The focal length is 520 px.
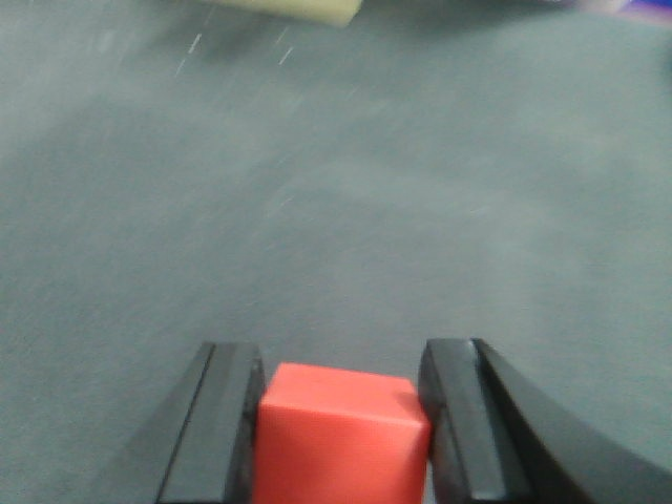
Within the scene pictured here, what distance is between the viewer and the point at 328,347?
0.409 m

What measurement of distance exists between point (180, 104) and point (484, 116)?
0.363m

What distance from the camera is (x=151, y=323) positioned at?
16.07 inches

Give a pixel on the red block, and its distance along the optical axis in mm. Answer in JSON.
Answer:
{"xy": [342, 435], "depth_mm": 104}

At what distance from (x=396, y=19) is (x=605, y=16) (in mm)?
356

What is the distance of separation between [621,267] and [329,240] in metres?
0.277

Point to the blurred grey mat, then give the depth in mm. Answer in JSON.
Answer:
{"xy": [336, 190], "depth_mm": 529}

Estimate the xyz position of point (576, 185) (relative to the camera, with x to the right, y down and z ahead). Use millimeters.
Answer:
(261, -53, 569)

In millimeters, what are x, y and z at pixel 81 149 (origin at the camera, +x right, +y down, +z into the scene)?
(-259, -86, 532)

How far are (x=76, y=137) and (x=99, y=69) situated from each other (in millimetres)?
127

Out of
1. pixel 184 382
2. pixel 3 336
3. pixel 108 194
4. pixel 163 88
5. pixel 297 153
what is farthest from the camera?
pixel 163 88

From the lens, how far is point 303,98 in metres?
0.631

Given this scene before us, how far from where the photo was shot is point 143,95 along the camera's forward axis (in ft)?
1.977

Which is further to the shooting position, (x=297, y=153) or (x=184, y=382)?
(x=297, y=153)

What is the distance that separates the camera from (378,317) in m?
0.432

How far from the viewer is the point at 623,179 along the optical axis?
585 mm

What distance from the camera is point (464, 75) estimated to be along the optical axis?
0.699m

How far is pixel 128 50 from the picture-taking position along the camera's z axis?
660 mm
